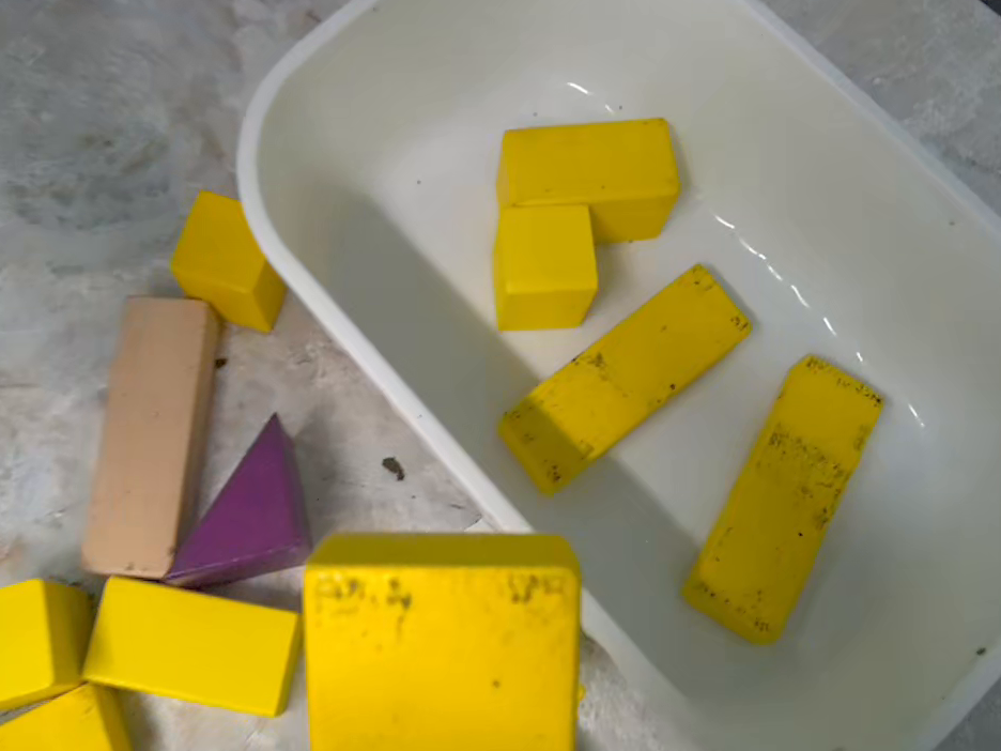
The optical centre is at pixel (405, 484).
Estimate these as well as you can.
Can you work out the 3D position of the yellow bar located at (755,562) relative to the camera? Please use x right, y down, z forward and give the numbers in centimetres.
(10.4, 2.6, 23.5)
